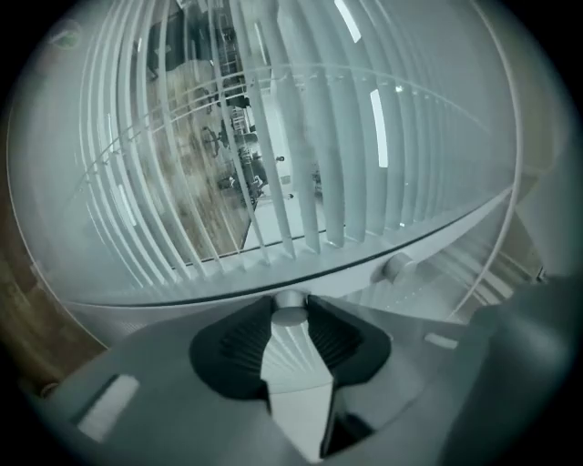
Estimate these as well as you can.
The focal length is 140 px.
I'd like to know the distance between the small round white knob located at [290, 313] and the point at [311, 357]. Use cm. 27.4
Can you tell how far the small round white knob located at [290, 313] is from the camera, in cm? 9.9
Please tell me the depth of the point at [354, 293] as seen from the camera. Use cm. 15.7
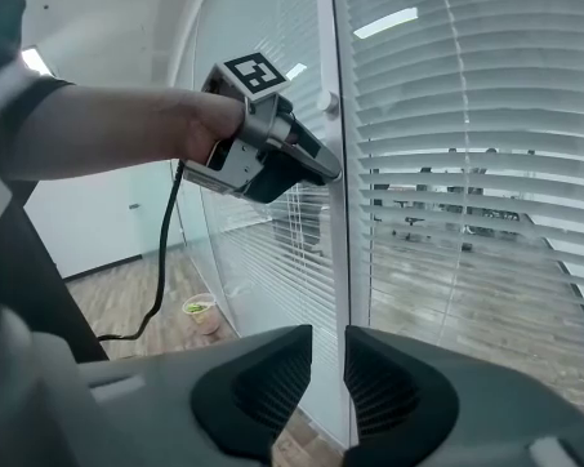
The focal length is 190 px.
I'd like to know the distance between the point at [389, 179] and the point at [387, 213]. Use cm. 4.5
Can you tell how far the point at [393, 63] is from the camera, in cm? 18.0
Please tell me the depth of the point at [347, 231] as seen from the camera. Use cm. 29.1
